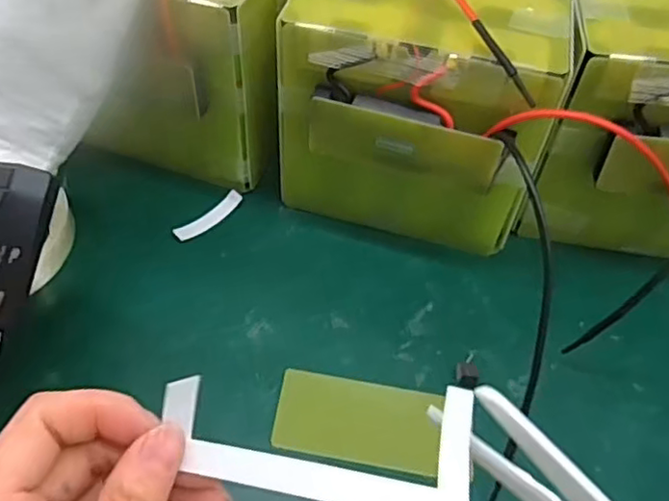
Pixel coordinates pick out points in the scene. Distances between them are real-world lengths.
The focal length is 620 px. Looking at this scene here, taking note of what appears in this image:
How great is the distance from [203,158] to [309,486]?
24.8 centimetres

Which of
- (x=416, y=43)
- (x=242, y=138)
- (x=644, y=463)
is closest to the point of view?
(x=416, y=43)

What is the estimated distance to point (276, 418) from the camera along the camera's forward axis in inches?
12.87

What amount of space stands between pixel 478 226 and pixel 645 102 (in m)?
0.12

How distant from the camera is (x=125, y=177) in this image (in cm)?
41.0

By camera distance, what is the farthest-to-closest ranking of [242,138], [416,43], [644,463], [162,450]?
1. [242,138]
2. [644,463]
3. [416,43]
4. [162,450]

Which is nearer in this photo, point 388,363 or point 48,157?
point 48,157

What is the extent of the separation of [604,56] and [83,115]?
256 mm

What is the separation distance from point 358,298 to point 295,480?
174 mm

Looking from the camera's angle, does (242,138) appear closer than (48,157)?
No

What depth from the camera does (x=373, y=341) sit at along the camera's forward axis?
356 mm

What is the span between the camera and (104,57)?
0.976ft

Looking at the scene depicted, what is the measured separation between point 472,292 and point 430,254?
0.04 metres

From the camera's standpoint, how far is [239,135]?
0.37 metres

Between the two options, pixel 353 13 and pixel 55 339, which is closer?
pixel 353 13

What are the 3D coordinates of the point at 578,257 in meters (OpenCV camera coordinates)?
(0.151, 0.001, 0.400)

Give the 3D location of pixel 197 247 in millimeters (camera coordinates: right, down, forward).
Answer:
(-85, -4, 383)

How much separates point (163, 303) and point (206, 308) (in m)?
0.03

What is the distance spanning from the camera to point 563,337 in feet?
1.19

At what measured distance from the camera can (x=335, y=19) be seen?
0.29 m

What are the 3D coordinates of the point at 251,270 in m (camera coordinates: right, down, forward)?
(-0.050, 0.010, 0.375)

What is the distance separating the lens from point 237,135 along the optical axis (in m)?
0.37

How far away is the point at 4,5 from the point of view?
10.87 inches
